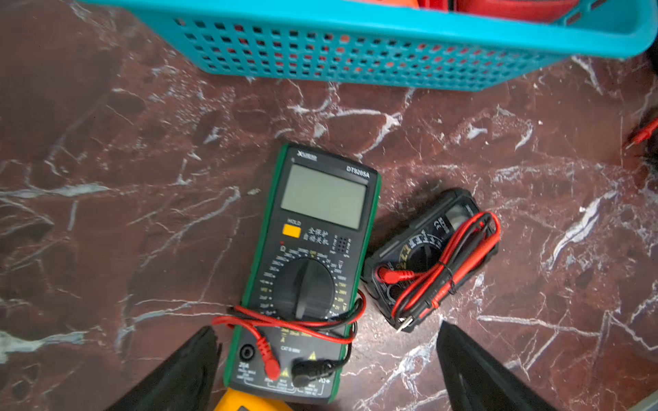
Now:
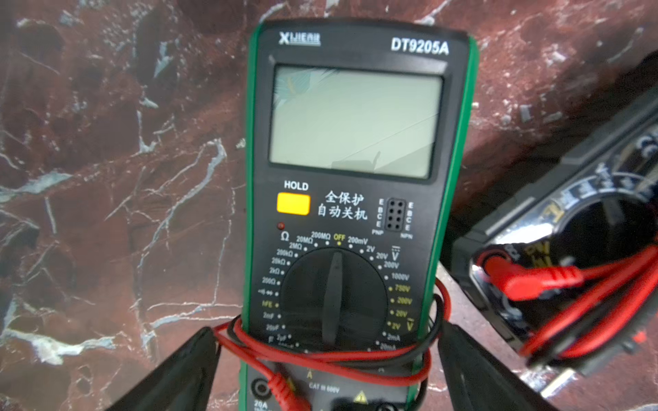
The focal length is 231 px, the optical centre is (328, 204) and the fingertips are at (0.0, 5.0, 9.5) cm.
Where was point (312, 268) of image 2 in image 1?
[295, 269]
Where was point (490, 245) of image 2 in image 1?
[381, 261]
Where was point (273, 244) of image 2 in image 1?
[275, 252]
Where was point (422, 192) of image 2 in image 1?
[355, 234]
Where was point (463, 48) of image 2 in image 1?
[374, 176]
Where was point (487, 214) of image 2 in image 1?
[380, 247]
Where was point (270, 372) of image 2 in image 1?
[259, 334]
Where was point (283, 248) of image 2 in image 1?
[281, 255]
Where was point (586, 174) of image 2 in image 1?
[418, 233]
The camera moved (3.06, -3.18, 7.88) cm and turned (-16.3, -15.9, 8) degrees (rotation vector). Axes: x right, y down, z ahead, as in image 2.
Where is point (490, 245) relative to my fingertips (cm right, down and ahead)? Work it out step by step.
In image 1: (381, 261)
Lens distortion: small
Corrected for the turn = (381, 261) rotated by (16.3, 15.9, -8) degrees = (456, 183)
Shift in y = 183 - 245 = -62 px
Pixels from centre = 183 - 204 = -21 px
Depth = (focal length · move down - pixels from centre · move ahead) / shift = (231 · (-3.18) - (-21) · 7.88) / (-62) = (-734.58 - (-165.48)) / (-62) = -569.1 / (-62) = 9.2 cm
Right of the camera = (x - centre x) · depth / focal length = (490 - 328) · 9.2 / 231 = 6.5 cm
Down from the camera = (y - centre y) · depth / focal length = (245 - 204) · 9.2 / 231 = 1.6 cm
Offset = (right, down, depth) - fingertips = (6.5, 1.6, 9.2) - (0.0, 5.0, 9.5) = (6.5, -3.4, -0.3) cm
Between the fingers? no
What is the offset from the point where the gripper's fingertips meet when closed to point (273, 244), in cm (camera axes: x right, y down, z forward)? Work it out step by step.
In image 1: (275, 252)
Lens distortion: small
Corrected for the turn = (275, 252) rotated by (16.3, 15.9, -8) degrees = (343, 187)
Shift in x = 343 - 273 = 70 px
Pixels from centre = 343 - 328 = 15 px
Depth = (focal length · move right - pixels from centre · move ahead) / shift = (231 · 3.06 - 15 · 7.88) / 70 = (706.86 - 118.2) / 70 = 588.66 / 70 = 8.4 cm
Right of the camera = (x - centre x) · depth / focal length = (273 - 328) · 8.4 / 231 = -2.0 cm
Down from the camera = (y - centre y) · depth / focal length = (244 - 204) · 8.4 / 231 = 1.5 cm
Offset = (right, down, depth) - fingertips = (-2.0, 1.5, 8.4) - (0.0, 5.0, 9.5) = (-2.0, -3.5, -1.1) cm
Between the fingers? no
